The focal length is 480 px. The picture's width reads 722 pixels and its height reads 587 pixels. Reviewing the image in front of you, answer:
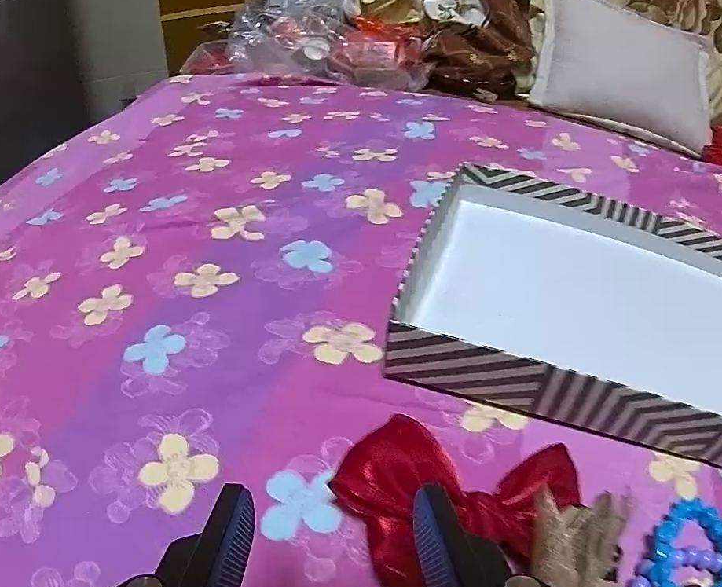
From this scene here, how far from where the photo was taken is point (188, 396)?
0.781ft

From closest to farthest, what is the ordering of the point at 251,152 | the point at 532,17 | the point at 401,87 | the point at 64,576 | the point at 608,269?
the point at 64,576 < the point at 608,269 < the point at 251,152 < the point at 401,87 < the point at 532,17

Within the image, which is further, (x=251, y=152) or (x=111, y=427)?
(x=251, y=152)

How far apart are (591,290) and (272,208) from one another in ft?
0.85

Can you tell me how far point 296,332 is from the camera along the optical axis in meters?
0.28

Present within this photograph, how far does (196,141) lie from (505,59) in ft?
2.05

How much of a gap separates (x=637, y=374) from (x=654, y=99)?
81.9cm

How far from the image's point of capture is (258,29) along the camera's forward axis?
770mm

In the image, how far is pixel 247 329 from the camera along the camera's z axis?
0.28 m

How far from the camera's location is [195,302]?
301 mm

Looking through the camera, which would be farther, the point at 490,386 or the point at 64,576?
the point at 490,386

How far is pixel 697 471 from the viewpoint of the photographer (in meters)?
0.20

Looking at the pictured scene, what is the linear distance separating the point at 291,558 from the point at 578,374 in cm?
14.9

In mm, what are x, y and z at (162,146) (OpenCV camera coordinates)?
(-242, -191, 549)

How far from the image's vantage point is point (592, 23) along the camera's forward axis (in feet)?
2.79

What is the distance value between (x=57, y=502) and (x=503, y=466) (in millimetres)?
215

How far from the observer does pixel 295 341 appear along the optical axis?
0.894 ft

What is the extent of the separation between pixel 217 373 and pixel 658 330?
0.942 feet

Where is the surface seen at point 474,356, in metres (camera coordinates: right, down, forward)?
(0.053, 0.028, 0.219)

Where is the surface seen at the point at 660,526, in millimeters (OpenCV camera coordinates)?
(138, 98, 169)

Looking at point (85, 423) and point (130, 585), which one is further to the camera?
point (85, 423)

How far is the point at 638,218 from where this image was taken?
1.189 ft

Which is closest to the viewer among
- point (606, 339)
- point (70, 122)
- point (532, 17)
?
point (606, 339)
